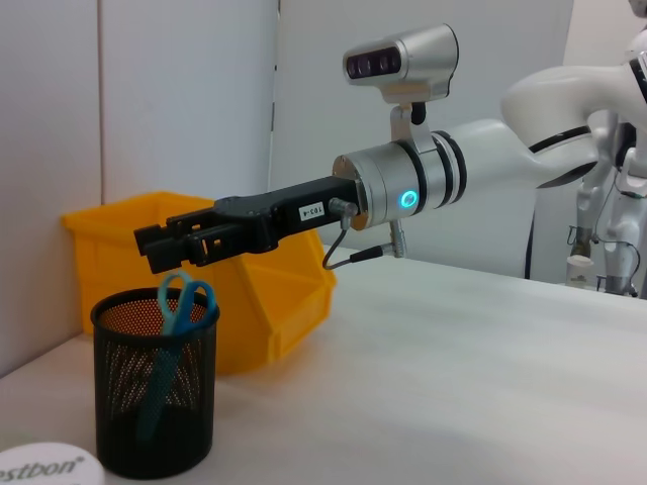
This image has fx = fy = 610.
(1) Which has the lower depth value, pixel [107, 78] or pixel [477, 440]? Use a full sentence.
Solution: Depth-wise, of pixel [107, 78] and pixel [477, 440], the nearer is pixel [477, 440].
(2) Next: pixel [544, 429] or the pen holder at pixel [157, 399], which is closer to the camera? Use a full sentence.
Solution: In the depth comparison of pixel [544, 429] and the pen holder at pixel [157, 399], the closer one is the pen holder at pixel [157, 399].
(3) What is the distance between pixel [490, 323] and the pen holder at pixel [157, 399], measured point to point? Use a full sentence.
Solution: In the real scene, pixel [490, 323] and the pen holder at pixel [157, 399] are separated by 42.9 centimeters, point to point.
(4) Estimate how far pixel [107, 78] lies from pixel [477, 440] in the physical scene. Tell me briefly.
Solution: Straight-line distance, pixel [477, 440] to pixel [107, 78]: 45.1 centimeters.
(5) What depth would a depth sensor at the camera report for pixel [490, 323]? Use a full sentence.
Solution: In this image, the depth of pixel [490, 323] is roughly 70.3 centimeters.
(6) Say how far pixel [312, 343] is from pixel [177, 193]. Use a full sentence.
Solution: Pixel [312, 343] and pixel [177, 193] sit about 25.1 centimeters from each other.
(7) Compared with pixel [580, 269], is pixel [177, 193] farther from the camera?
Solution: No
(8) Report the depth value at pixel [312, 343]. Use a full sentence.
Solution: In camera coordinates, pixel [312, 343] has a depth of 62.0 centimeters.
